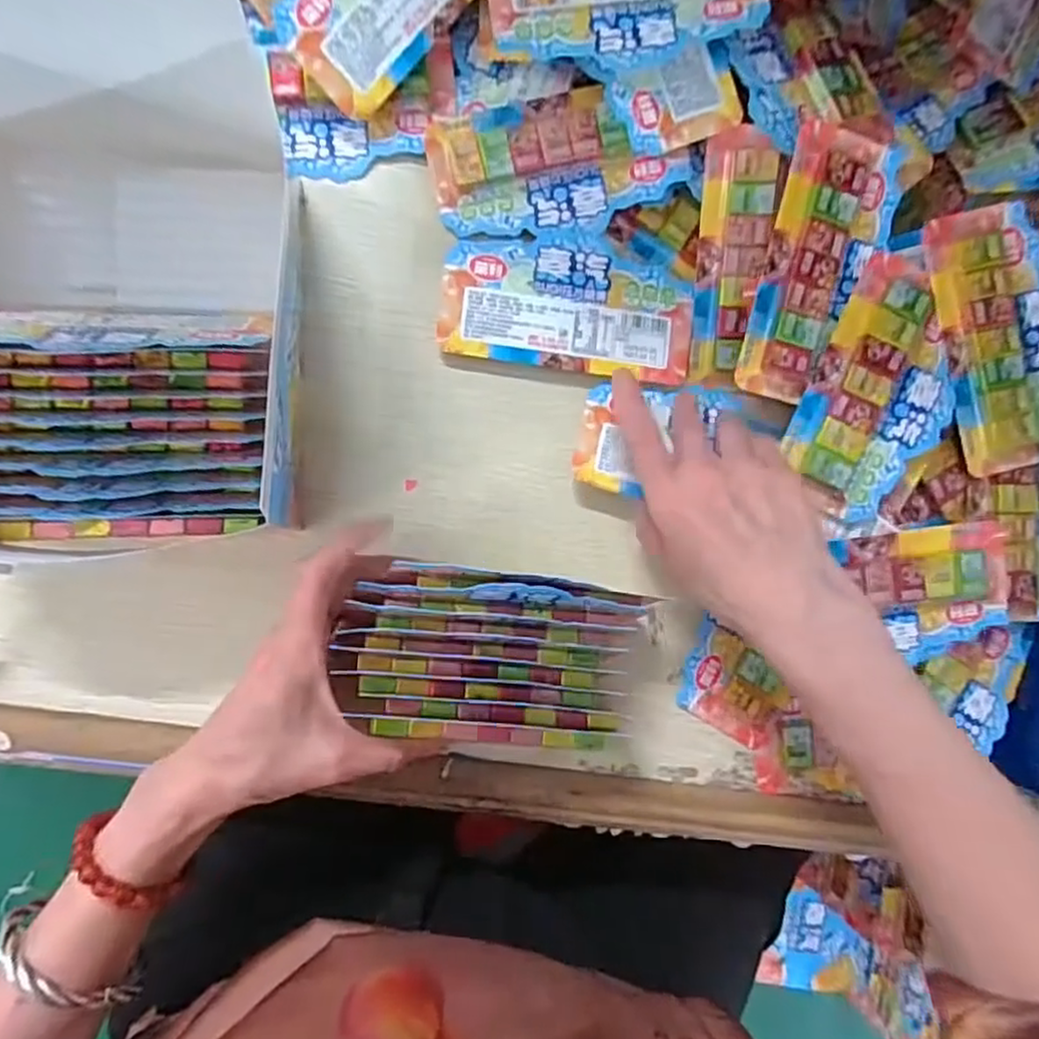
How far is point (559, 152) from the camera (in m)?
0.385
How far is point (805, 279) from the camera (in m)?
0.378
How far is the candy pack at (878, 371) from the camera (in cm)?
39.1
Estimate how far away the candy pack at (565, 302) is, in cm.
39.7
